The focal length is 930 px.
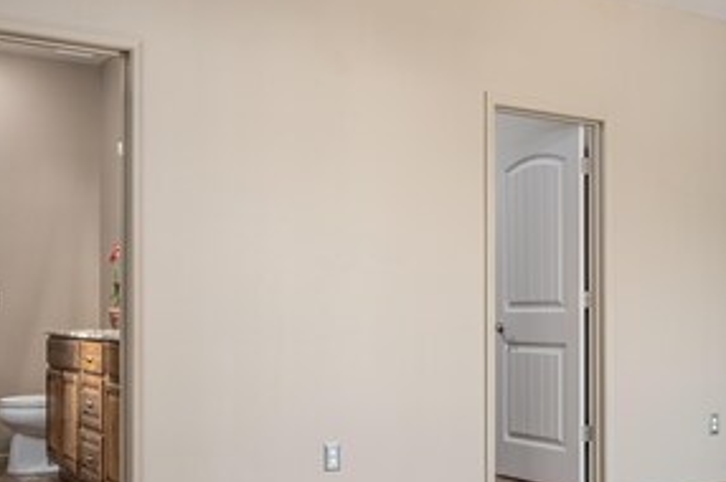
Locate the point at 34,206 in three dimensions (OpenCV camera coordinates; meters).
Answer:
(-2.36, -0.23, 6.71)

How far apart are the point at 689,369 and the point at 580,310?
83 cm

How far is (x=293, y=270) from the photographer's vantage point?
4.12m

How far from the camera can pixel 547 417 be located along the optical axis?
5.35 meters

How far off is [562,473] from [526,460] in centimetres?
34

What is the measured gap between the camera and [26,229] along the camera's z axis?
6.67m

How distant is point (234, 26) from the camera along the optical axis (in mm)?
4062

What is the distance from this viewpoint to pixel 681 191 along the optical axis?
5487 mm

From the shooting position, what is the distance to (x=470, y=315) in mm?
4628

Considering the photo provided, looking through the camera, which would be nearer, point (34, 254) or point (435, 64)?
point (435, 64)

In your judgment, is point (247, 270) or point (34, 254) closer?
point (247, 270)

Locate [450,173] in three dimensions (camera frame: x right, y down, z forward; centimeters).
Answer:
(43, -32, 463)

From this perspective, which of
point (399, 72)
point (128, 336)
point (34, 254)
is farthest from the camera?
point (34, 254)

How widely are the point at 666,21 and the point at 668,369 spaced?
1997 mm

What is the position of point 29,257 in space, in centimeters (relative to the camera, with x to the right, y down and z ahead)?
(-239, 13, 666)

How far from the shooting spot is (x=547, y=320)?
5.38m

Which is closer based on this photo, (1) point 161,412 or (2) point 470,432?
(1) point 161,412

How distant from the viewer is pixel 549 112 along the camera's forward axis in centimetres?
502

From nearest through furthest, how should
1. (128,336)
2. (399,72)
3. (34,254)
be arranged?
(128,336) < (399,72) < (34,254)

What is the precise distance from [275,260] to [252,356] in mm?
435

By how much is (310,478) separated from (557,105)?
237 cm

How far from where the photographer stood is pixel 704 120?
5.64 m

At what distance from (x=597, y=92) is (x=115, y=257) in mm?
3288
